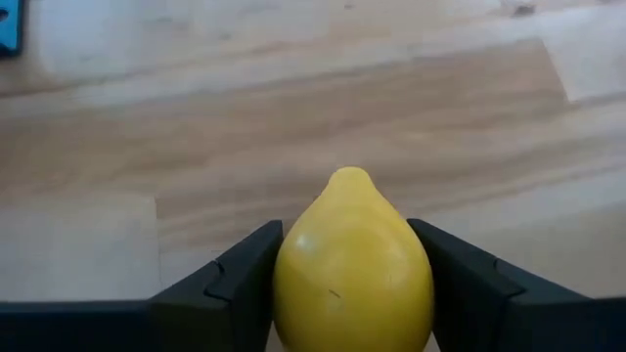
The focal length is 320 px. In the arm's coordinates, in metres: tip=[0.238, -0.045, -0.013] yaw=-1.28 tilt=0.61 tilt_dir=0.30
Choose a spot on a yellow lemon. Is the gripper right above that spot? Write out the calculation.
Yellow lemon: pixel (352, 269)
Where the gripper would land: (350, 231)
Error right in the picture ≈ -0.002 m
Error up in the picture ≈ -0.012 m
Picture right, in the arm's axes = (cos(yaw), sin(yaw)) = (cos(-1.28), sin(-1.28)) = (0.287, -0.958)
Picture up, in the arm's axes = (-sin(yaw), cos(yaw)) = (0.958, 0.287)
Move = error right × picture right + error up × picture up = -0.002 × (0.287, -0.958) + (-0.012) × (0.958, 0.287) = (-0.012, -0.002) m
Goal = tip + move = (0.238, -0.045) + (-0.012, -0.002) = (0.226, -0.047) m
Distance to move = √((-0.012)² + (-0.002)²) = 0.012 m
Lined up (within 0.02 m)? 0.012 < 0.02, so yes
